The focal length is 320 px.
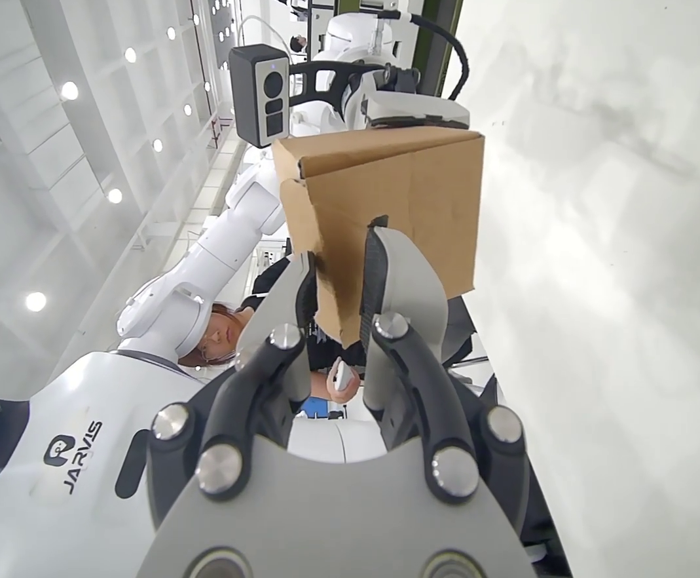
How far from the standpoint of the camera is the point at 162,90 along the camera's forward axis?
4671 mm

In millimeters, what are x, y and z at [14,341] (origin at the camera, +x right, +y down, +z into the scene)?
(-3604, 588, 3173)

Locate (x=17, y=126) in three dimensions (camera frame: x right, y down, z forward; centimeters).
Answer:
(-348.2, -165.8, 281.0)

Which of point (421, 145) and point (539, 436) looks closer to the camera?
point (421, 145)

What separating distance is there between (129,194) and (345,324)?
544.5cm

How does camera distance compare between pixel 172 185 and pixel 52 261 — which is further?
pixel 172 185

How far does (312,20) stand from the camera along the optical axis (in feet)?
4.142

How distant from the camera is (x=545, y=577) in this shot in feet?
2.099

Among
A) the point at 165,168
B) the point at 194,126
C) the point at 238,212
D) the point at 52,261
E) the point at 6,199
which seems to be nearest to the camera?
the point at 238,212

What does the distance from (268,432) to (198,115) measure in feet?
24.159

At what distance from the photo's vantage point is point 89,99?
3.501m

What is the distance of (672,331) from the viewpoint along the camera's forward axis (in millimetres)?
200

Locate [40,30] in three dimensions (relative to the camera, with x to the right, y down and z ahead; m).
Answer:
(-3.532, -2.900, 2.875)

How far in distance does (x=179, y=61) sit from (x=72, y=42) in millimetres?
2230

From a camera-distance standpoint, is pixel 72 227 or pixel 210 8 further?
pixel 210 8

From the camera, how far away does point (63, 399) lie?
0.382m

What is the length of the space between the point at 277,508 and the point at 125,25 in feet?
20.080

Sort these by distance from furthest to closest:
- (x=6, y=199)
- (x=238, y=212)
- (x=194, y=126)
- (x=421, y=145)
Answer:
1. (x=194, y=126)
2. (x=6, y=199)
3. (x=238, y=212)
4. (x=421, y=145)

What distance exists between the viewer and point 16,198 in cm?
307.4

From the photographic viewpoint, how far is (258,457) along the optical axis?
6.5 centimetres

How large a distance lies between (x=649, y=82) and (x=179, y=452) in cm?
32.8

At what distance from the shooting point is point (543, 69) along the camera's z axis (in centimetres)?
28.6

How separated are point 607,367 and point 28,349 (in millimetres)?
4922
